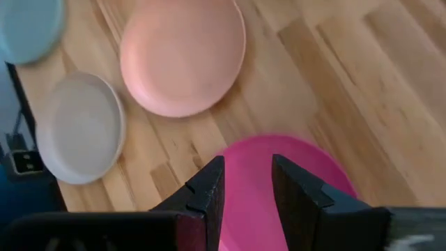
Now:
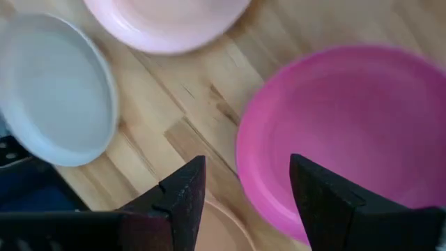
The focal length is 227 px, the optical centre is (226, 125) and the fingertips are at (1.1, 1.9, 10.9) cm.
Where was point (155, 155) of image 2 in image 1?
[138, 187]
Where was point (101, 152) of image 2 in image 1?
[98, 176]
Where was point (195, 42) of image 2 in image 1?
[186, 112]
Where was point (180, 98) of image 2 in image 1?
[168, 148]
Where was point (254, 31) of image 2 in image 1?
[227, 112]
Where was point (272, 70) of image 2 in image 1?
[235, 140]
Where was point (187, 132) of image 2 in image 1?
[167, 173]
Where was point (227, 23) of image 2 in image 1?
[210, 103]
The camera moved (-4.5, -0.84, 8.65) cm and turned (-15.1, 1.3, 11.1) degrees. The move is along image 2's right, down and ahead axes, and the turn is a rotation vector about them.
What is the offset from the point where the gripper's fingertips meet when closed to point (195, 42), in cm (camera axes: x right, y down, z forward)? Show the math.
Same point in image 1: (186, 112)
Lens distortion: small
With the camera's turn undone = (186, 112) rotated by (15.1, -1.3, -11.1) degrees = (171, 59)
Parallax in x = 171 - 195 = -24 px
Pixels from centre = 171 - 226 = -55 px
Depth = (focal length * move right - pixels from centre * move ahead) / parallax = (227 * (-4.5) - (-55) * 8.65) / (-24) = (-1021.5 - (-475.75)) / (-24) = -545.75 / (-24) = 22.7 cm
Right of the camera = (x - centre x) * depth / focal length = (195 - 226) * 22.7 / 227 = -3.1 cm
Down from the camera = (y - centre y) * depth / focal length = (42 - 125) * 22.7 / 227 = -8.3 cm
From the fingertips = (right, down, depth) - fingertips = (-3.1, -8.3, 22.7) - (1.1, 1.9, 10.9) = (-4.2, -10.2, 11.8) cm
Between the fingers? no
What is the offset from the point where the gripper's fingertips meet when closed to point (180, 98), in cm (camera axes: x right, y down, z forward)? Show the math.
Same point in image 1: (168, 148)
Lens distortion: small
With the camera's turn undone = (168, 148) rotated by (15.1, -1.3, -11.1) degrees = (162, 100)
Parallax in x = 162 - 180 = -18 px
Pixels from centre = 162 - 226 = -64 px
Depth = (focal length * move right - pixels from centre * move ahead) / parallax = (227 * (-4.5) - (-64) * 8.65) / (-18) = (-1021.5 - (-553.6)) / (-18) = -467.9 / (-18) = 26.0 cm
Right of the camera = (x - centre x) * depth / focal length = (180 - 226) * 26.0 / 227 = -5.3 cm
Down from the camera = (y - centre y) * depth / focal length = (98 - 125) * 26.0 / 227 = -3.1 cm
From the fingertips = (right, down, depth) - fingertips = (-5.3, -3.1, 26.0) - (1.1, 1.9, 10.9) = (-6.4, -5.0, 15.1) cm
Between the fingers? no
